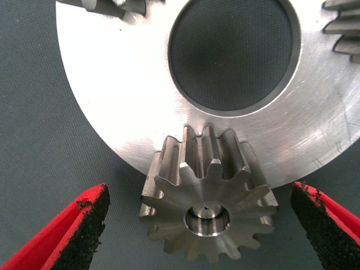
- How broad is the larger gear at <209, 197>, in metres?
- Roughly 0.048 m
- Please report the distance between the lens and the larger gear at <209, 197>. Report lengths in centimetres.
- Roughly 7.8 cm
